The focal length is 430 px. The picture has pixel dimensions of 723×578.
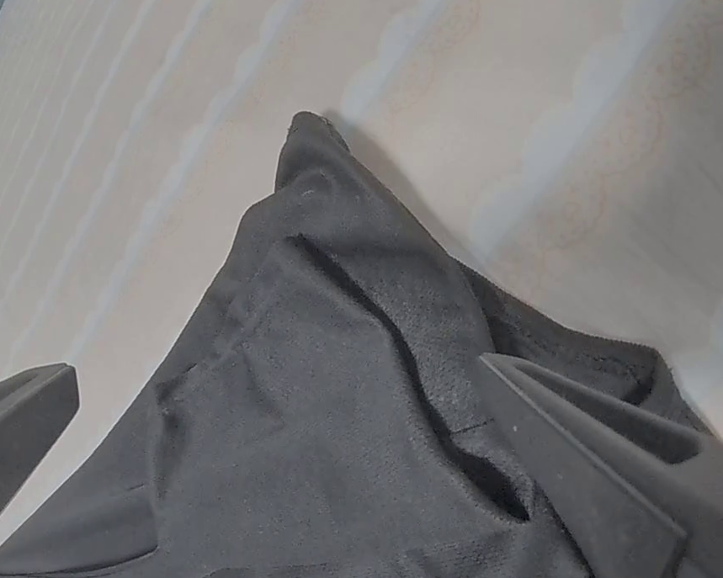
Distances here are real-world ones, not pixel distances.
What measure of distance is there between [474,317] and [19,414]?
0.119 meters

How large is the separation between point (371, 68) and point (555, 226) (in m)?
0.096

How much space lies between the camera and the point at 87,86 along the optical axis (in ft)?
1.040

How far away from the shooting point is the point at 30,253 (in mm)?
377

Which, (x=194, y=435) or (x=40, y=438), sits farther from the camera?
(x=194, y=435)

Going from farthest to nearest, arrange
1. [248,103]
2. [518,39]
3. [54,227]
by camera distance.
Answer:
[54,227] > [248,103] > [518,39]

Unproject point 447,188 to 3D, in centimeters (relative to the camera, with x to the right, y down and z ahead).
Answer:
(3.1, -3.4, 15.4)

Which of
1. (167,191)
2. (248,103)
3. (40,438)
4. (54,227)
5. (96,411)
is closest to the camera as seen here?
(40,438)

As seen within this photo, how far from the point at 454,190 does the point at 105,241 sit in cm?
25.4

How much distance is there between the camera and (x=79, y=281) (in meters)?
0.306

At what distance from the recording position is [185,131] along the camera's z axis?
232mm

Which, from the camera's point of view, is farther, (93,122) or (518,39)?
(93,122)

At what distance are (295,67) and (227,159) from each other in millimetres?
61

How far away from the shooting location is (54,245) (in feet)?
1.113

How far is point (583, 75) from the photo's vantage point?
126mm

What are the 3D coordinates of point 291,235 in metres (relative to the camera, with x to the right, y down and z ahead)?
(-0.028, -0.021, 0.177)

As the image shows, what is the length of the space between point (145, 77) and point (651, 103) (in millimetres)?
300

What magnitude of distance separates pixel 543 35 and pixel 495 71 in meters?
0.021

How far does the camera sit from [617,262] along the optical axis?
0.417 feet

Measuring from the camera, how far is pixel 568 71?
12.9cm

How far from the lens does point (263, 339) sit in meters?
0.183

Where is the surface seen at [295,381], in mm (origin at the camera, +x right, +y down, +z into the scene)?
(-25, 36, 173)
